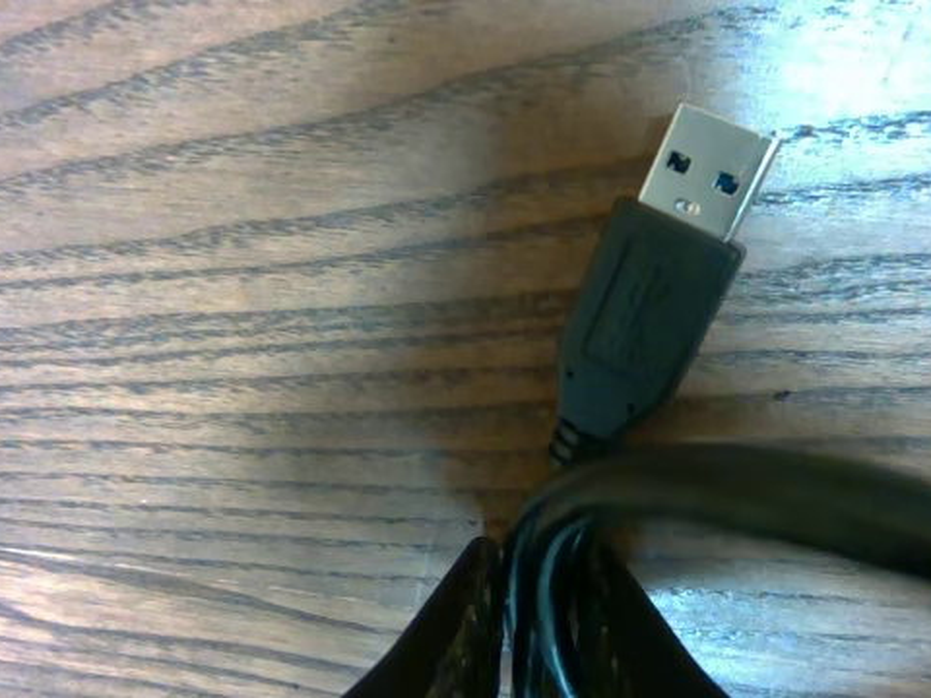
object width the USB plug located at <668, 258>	1.6 cm
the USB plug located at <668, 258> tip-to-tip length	4.8 cm
